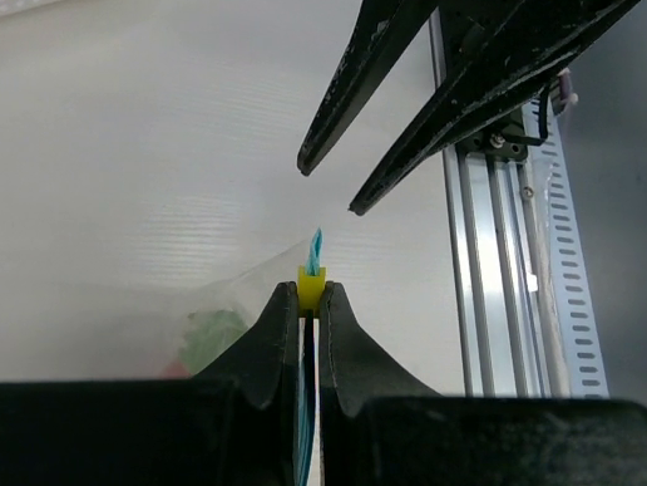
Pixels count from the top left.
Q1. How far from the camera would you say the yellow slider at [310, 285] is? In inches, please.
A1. 5.2 in

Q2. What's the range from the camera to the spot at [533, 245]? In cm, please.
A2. 42.6 cm

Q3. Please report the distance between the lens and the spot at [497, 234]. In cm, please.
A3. 42.5 cm

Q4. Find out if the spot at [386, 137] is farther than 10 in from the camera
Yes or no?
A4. Yes

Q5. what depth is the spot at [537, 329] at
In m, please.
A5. 0.400 m

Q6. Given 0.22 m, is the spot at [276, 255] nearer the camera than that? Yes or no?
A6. No

